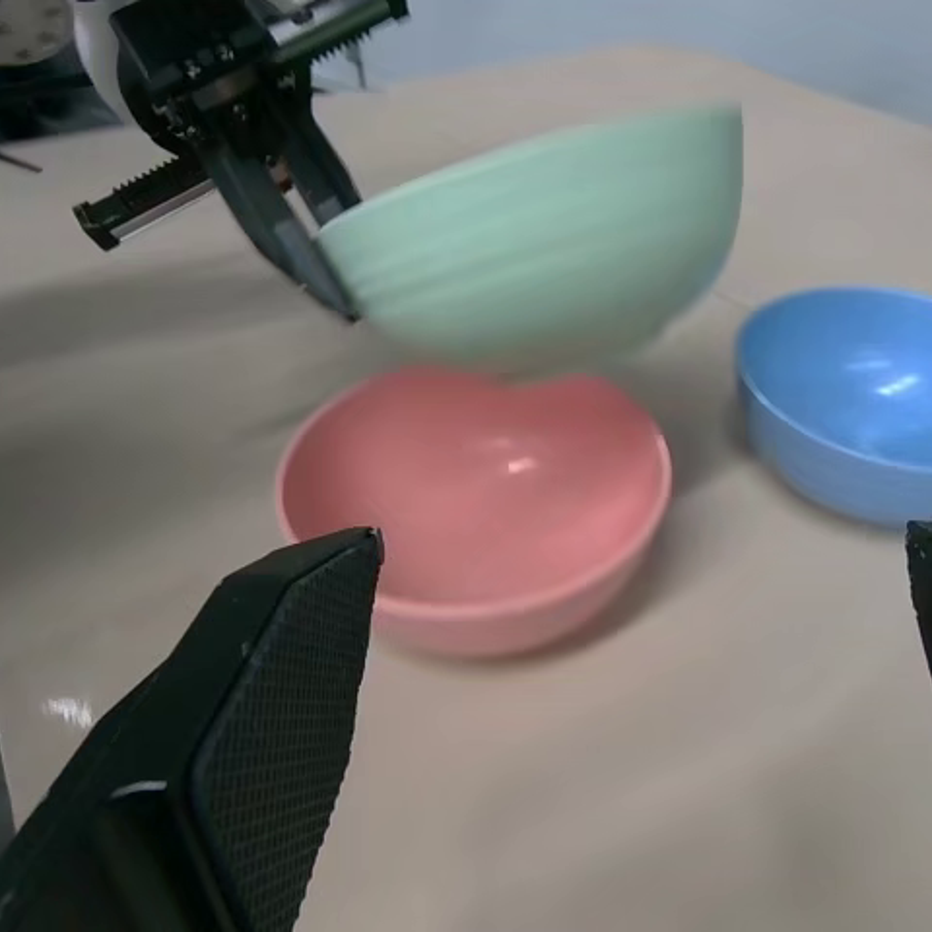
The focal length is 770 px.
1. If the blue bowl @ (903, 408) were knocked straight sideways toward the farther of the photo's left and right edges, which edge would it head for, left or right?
left
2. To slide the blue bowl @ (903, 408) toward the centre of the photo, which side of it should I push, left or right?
right
